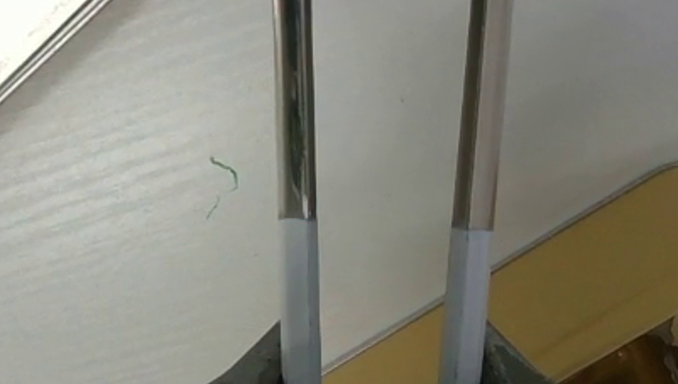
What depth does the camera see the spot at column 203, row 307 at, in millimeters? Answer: 218mm.
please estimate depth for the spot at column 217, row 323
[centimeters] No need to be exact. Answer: The spot at column 217, row 323 sits about 22cm away.
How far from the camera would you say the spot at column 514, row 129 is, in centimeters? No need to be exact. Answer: The spot at column 514, row 129 sits about 20cm away.
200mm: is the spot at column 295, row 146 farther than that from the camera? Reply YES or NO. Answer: NO
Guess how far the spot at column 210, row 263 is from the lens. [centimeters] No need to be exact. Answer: 21cm.
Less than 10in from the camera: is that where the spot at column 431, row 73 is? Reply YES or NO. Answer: YES
